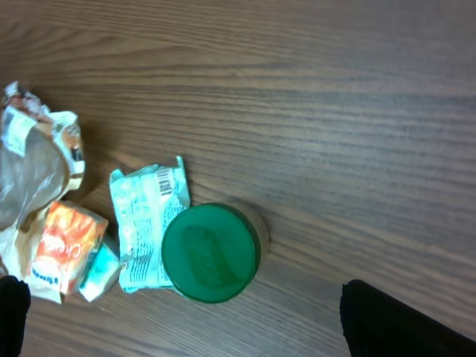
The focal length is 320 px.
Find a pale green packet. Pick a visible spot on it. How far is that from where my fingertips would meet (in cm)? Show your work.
Where the fingertips would meet: at (190, 295), depth ≈ 9.5 cm
Pale green packet: at (150, 192), depth ≈ 29.9 cm
Forward = object depth - fingertip depth = 29.9 - 9.5 = 20.4 cm
Right of the fingertips ≈ -3.7 cm
Down from the fingertips ≈ -2.0 cm
Straight-line distance = √(forward² + right² + down²) = √(20.4² + (-3.7)² + (-2.0)²) = 20.8 cm
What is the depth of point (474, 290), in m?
0.23
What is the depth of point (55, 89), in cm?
36.7
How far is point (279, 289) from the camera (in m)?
0.28
